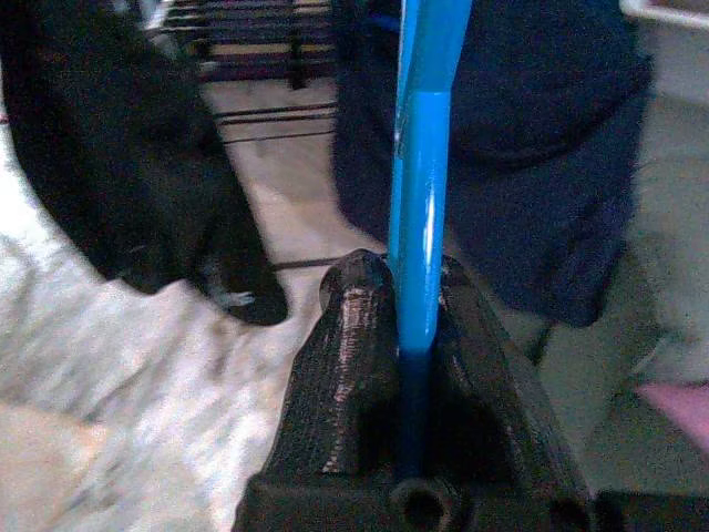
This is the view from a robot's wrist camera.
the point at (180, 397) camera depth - 87 centimeters
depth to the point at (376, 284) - 7 centimeters
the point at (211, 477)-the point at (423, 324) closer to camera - The point at (423, 324)
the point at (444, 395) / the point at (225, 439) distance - 85 centimeters
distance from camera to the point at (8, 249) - 113 centimeters
